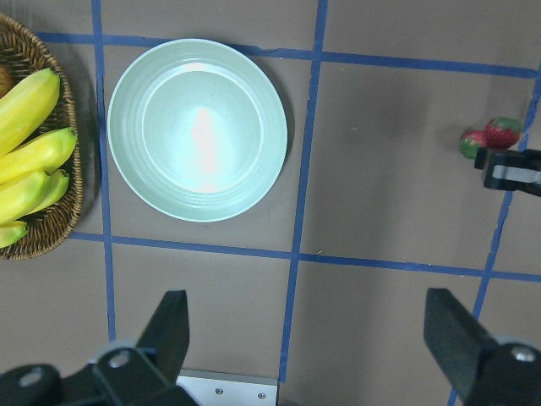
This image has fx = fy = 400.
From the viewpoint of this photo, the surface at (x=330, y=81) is 0.424 metres away.
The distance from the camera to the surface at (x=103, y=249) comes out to 0.499 metres.
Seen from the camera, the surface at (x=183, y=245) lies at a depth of 0.490 metres.
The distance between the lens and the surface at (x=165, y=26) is 0.416 metres.
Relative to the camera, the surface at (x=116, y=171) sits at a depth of 0.467 metres.
